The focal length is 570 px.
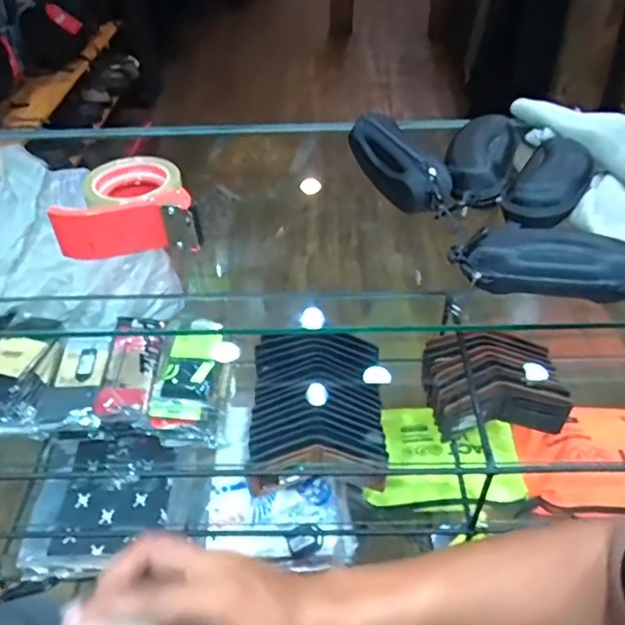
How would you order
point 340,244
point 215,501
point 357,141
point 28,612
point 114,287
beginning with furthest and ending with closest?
point 340,244, point 114,287, point 215,501, point 357,141, point 28,612

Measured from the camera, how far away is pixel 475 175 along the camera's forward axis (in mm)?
599

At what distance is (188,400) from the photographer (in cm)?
91.6

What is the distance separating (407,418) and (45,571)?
0.702 meters

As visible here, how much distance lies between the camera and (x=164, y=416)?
2.979ft

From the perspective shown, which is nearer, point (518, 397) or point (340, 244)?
point (518, 397)

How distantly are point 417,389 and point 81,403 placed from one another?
65.4cm

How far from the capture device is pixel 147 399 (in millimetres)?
925

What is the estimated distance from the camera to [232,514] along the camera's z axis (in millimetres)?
1021

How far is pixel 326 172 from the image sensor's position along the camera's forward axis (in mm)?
2575

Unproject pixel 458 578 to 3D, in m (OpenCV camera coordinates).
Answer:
(0.101, 0.184, 0.392)

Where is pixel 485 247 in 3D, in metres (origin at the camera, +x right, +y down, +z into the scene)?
(0.159, -0.060, 0.521)

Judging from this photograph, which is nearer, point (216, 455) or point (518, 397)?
point (518, 397)

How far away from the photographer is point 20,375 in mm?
935

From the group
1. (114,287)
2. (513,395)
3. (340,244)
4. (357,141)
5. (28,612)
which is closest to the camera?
(28,612)

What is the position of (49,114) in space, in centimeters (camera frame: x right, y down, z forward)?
(-99.6, -74.9, 214.1)

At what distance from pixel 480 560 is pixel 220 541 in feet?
2.094

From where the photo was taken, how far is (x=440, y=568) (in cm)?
40.2

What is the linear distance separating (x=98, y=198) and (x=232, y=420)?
63.3cm

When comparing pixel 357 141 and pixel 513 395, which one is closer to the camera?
pixel 357 141

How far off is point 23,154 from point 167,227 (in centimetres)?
161.1

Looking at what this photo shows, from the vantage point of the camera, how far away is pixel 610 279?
49.1cm

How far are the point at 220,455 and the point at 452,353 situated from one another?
474 millimetres
